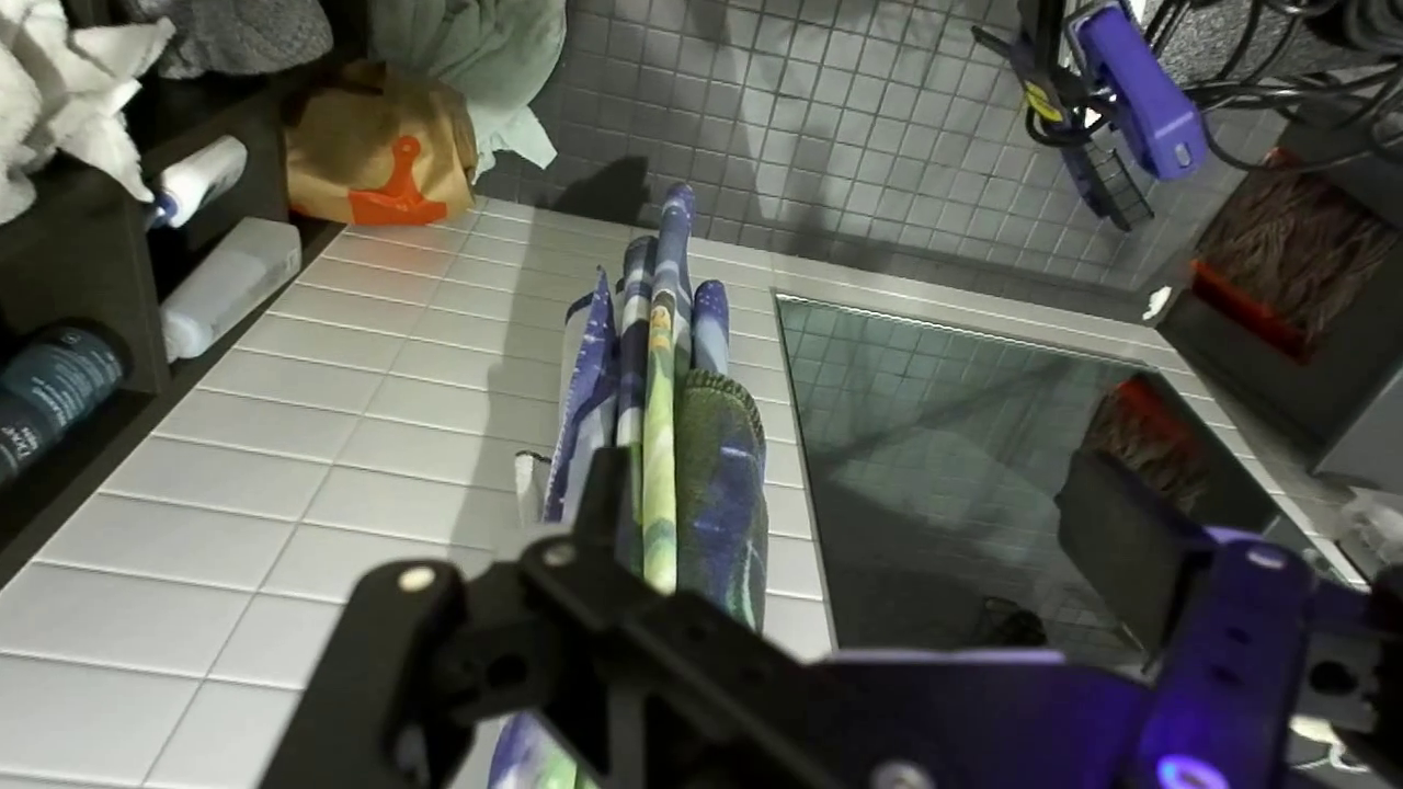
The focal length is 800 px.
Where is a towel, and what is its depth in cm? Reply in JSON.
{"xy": [723, 533], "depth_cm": 55.9}
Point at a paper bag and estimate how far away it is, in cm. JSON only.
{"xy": [381, 149], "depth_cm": 94.9}
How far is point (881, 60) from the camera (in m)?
1.19
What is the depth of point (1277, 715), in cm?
7.9
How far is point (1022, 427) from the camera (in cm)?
160.3
